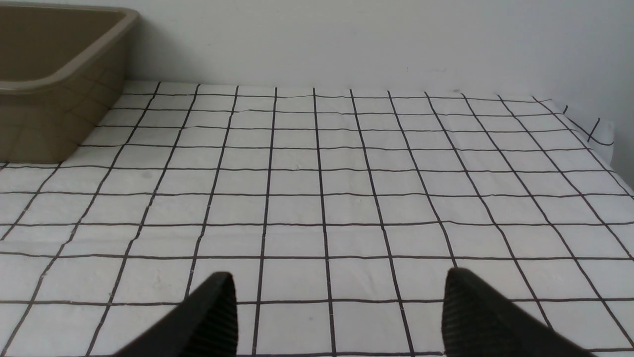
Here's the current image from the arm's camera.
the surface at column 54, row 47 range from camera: 525 mm
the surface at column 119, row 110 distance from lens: 500 mm
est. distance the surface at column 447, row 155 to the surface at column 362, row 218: 138 mm
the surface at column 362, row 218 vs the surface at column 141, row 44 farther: the surface at column 141, row 44
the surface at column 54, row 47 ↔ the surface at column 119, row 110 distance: 120 mm
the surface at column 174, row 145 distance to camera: 451 mm
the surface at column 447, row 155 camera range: 459 mm
